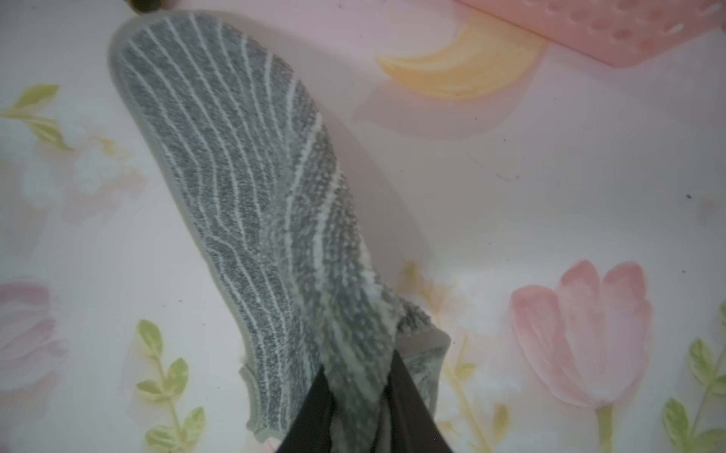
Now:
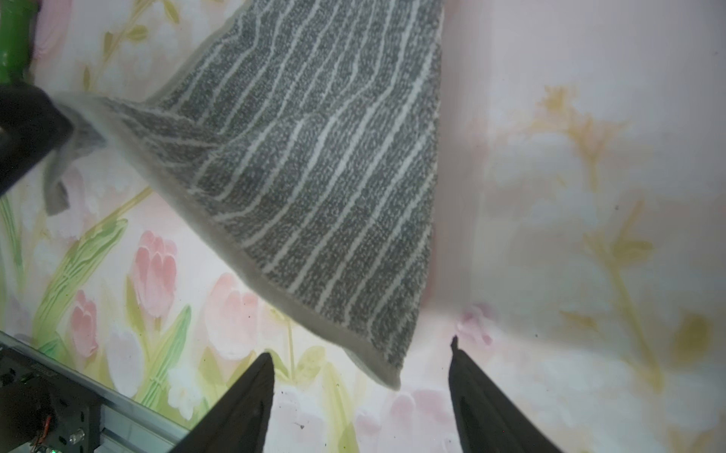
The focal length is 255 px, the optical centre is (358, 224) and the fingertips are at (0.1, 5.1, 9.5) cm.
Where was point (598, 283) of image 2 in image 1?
[450, 396]
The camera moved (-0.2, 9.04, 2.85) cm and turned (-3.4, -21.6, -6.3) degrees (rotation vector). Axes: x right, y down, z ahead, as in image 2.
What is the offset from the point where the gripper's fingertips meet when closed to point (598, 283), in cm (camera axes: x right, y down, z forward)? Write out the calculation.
In image 1: (450, 396)
Lens distortion: small
Without the rotation = (450, 396) rotated by (3.4, 21.6, 6.3) degrees = (550, 426)
Parallax in y = 426 - 283 = 143 px
Pixels from centre = 426 - 224 = 202 px
Depth = (focal length * move down - pixels from centre * move ahead) / parallax = (255 * 9.04 - 202 * 2.85) / 143 = (2305.2 - 575.7) / 143 = 1729.5 / 143 = 12.1 cm
Right of the camera: about 11.4 cm
Down from the camera: about 2.6 cm
Offset = (right, down, depth) - fingertips = (11.4, 2.6, 12.1) - (0.1, 5.1, 9.5) = (11.3, -2.5, 2.6) cm
Is that point where the fingertips would close? no
